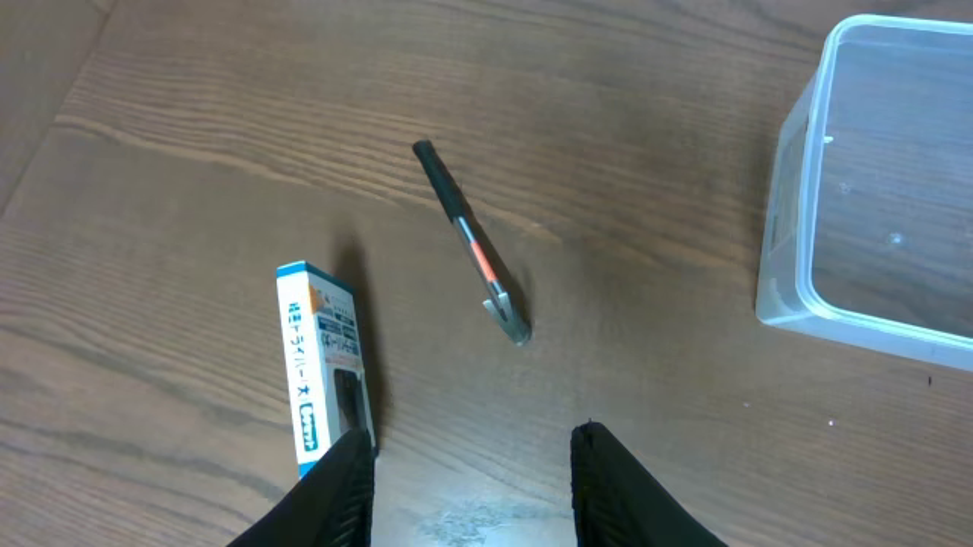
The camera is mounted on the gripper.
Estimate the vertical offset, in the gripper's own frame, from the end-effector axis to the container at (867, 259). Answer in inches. Down 2.8 inches
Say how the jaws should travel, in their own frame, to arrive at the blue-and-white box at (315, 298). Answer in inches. Left 4.4 inches / down 3.2 inches / forward 8.2 inches
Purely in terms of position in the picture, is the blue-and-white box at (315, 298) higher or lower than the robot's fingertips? Higher
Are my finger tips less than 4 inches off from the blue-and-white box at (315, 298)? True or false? False
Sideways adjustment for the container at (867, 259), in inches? Right 10.6 inches
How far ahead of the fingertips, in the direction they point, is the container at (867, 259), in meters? 0.247 meters
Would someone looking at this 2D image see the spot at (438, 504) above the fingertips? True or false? False
